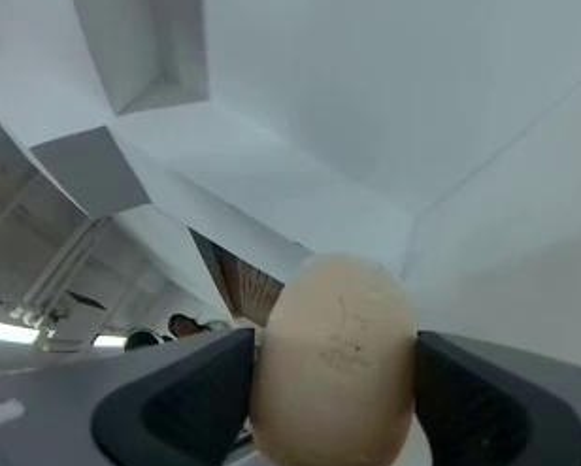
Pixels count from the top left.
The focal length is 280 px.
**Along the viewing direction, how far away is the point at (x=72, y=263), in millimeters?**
Approximately 2567 millimeters.

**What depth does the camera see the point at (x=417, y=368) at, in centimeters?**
That's 8.8 centimeters.

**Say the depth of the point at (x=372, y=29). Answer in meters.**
Approximately 0.306 meters.

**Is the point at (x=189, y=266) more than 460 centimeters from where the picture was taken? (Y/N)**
N.

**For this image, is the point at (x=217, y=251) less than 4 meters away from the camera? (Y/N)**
Y.

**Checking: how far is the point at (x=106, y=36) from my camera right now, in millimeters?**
Its depth is about 412 millimeters.

